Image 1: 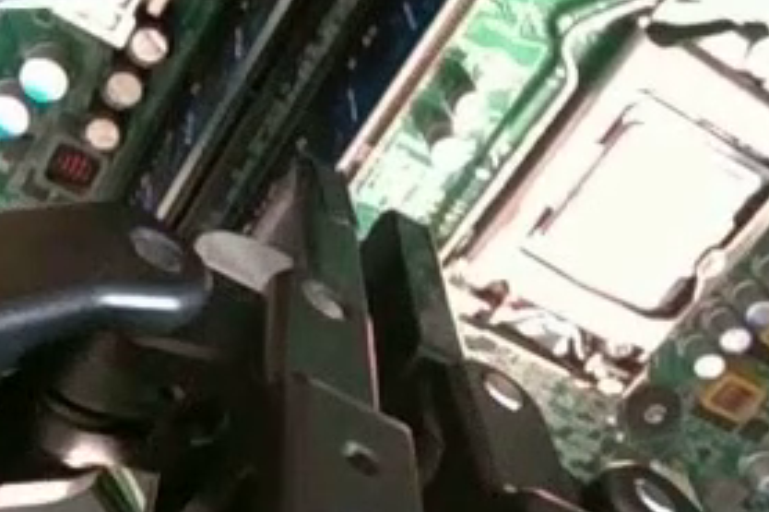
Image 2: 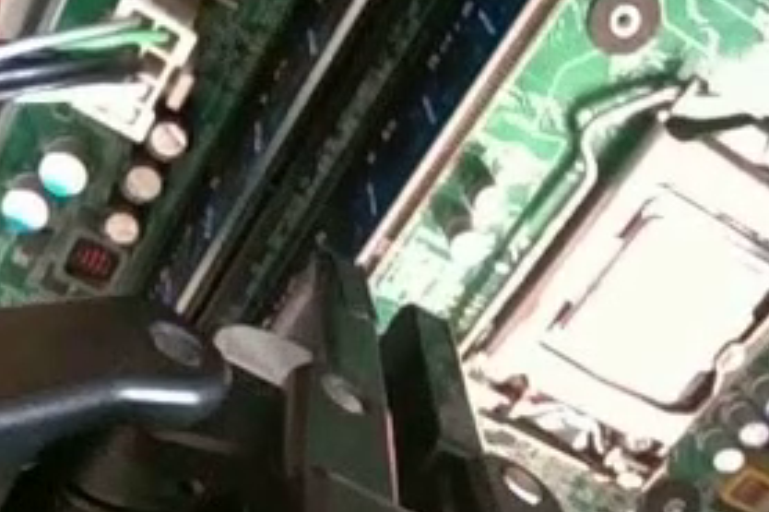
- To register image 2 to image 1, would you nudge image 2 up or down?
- Up.
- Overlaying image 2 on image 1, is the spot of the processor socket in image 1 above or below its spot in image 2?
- Above.
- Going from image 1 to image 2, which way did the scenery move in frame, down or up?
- Down.
